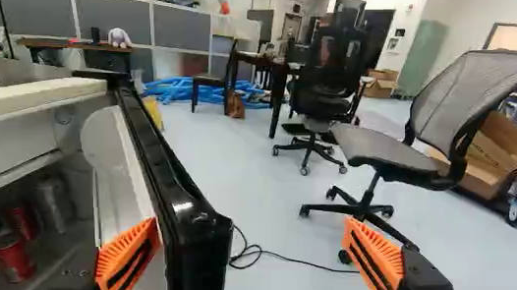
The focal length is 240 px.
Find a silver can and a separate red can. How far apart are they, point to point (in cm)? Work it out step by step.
Silver can: at (52, 199), depth ≈ 55.7 cm
Separate red can: at (11, 258), depth ≈ 46.1 cm
Gap across the image ≈ 10.7 cm
Depth gap = 55.7 − 46.1 = 9.6 cm
Distance = √(gap across the image² + depth gap²) = √(10.7² + 9.6²) = 14.4 cm
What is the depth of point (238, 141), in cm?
244.9
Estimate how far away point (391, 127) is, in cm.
368.2
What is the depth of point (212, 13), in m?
3.527
